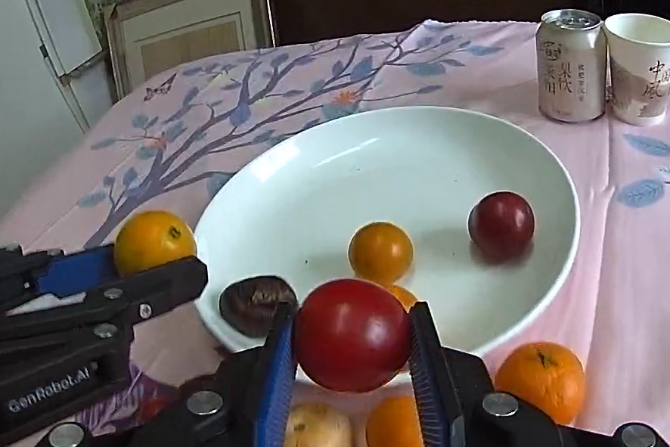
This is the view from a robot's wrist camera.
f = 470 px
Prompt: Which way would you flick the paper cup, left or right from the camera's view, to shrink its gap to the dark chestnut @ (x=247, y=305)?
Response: Left.

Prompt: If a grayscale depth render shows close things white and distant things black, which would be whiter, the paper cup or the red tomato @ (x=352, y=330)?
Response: The red tomato.

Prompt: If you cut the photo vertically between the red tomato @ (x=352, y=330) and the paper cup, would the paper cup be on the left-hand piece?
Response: No.

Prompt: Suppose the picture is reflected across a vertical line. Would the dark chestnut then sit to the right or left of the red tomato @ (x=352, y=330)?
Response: Right.

